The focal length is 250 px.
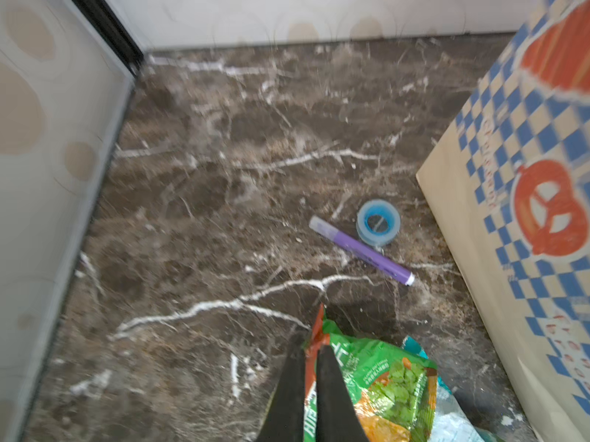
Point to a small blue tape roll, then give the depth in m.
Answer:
(377, 223), 0.298 m

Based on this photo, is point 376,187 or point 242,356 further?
point 376,187

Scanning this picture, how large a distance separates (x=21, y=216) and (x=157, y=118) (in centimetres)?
20.7

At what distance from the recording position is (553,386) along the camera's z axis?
6.37 inches

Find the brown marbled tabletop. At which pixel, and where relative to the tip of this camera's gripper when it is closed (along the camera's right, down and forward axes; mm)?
(207,191), offset (-124, -88, 252)

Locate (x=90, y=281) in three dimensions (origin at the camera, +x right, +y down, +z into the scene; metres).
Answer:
(-0.255, 0.071, 0.327)

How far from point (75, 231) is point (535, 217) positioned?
1.750ft

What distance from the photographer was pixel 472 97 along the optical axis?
0.616 feet

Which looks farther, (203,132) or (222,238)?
(203,132)

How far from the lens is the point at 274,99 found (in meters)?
0.385

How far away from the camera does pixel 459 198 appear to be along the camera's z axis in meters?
0.219

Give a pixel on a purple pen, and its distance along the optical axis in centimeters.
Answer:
(361,250), 28.0 centimeters

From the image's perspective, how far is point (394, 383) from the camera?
19.8 centimetres

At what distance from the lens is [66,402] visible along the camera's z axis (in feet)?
0.936

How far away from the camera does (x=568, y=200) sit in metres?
0.118

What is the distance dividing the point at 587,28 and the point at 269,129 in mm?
318

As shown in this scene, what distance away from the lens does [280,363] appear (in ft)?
0.875

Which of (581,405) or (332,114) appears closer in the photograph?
(581,405)

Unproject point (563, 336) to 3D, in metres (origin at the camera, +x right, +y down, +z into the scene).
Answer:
(0.159, 0.064, 0.136)

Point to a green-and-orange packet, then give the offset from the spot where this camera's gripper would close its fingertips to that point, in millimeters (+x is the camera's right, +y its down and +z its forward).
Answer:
[387,378], offset (71, 73, 106)

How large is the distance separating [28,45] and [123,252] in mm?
281
